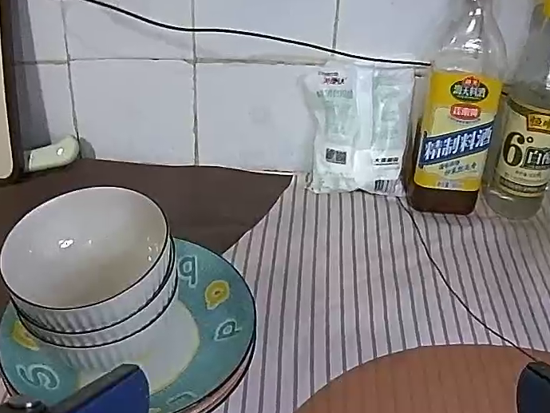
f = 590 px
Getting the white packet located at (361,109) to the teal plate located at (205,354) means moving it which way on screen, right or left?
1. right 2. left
2
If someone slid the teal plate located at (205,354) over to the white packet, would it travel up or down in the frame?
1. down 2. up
2
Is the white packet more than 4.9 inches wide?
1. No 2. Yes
1
